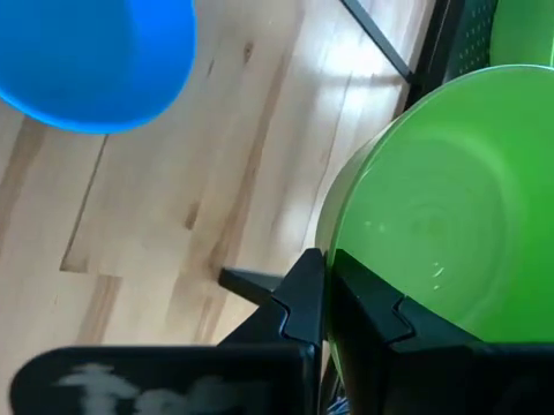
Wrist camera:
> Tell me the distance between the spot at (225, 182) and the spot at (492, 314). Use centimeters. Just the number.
22.6
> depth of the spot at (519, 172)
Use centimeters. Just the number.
14.5
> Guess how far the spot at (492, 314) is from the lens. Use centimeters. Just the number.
15.7
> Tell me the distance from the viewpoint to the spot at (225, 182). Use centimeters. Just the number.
32.4
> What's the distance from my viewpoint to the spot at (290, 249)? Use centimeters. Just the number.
40.2
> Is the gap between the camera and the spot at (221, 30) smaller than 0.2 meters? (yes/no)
no
